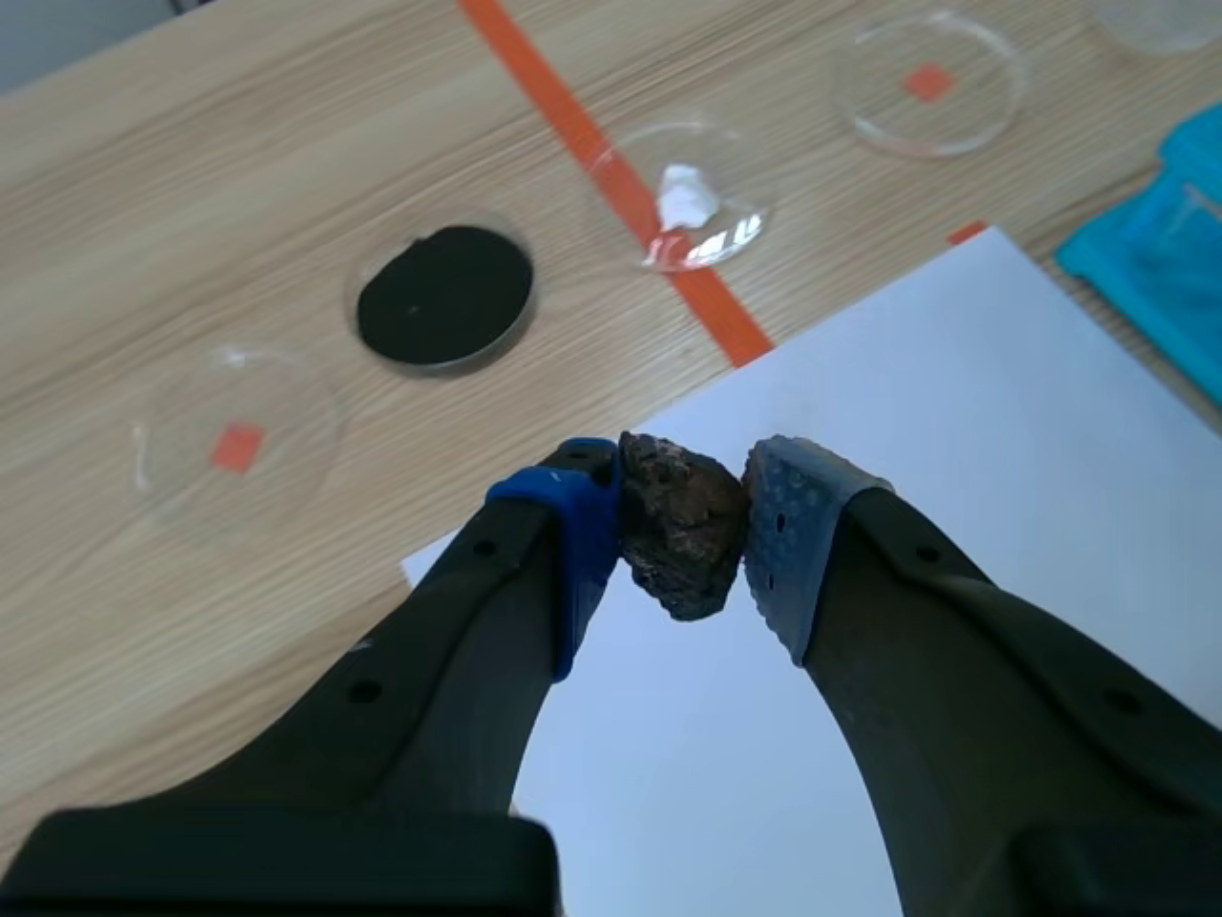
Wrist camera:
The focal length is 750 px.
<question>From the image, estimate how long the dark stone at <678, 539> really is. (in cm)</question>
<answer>3.2 cm</answer>
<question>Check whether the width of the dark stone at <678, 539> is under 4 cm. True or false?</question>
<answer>true</answer>
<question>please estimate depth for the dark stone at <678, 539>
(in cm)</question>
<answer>12.9 cm</answer>
